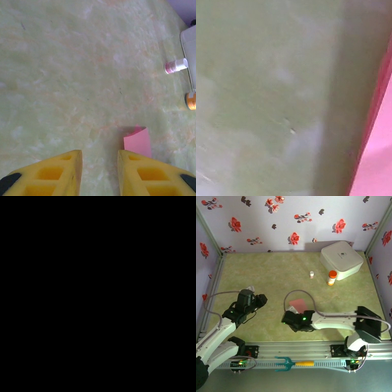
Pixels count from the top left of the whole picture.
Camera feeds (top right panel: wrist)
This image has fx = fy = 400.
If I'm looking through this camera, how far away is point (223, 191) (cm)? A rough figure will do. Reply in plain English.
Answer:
Point (223, 191) lies at roughly 15 cm from the camera.
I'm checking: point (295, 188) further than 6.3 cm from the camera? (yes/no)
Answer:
yes
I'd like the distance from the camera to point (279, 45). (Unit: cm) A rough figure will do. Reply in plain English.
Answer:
The z-distance from the camera to point (279, 45) is 15 cm.
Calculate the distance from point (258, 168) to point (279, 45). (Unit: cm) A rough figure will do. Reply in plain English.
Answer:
The vector from point (258, 168) to point (279, 45) has a length of 5 cm.
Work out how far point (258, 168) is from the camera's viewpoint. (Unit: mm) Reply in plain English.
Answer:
The estimated depth of point (258, 168) from the camera is 148 mm.
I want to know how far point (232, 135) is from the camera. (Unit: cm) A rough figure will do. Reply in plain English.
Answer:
The camera sees point (232, 135) at a depth of 15 cm.
